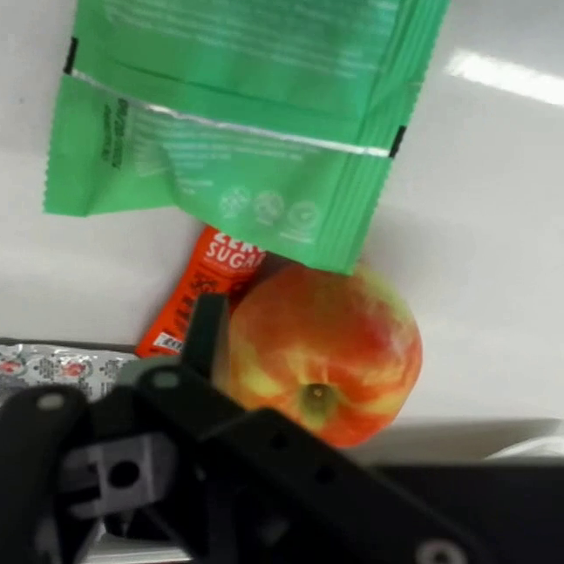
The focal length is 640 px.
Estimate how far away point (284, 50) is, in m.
0.16
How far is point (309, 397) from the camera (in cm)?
21.1
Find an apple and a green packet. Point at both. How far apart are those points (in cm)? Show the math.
Apple: pixel (325, 334), depth ≈ 19.8 cm
Green packet: pixel (251, 52), depth ≈ 16.0 cm
Difference across the image ≈ 7.8 cm
Depth difference = 19.8 - 16.0 = 3.8 cm
Distance = sqrt(difference across the image^2 + depth difference^2) = sqrt(7.8^2 + 3.8^2) = 8.7 cm
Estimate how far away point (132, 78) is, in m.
0.16
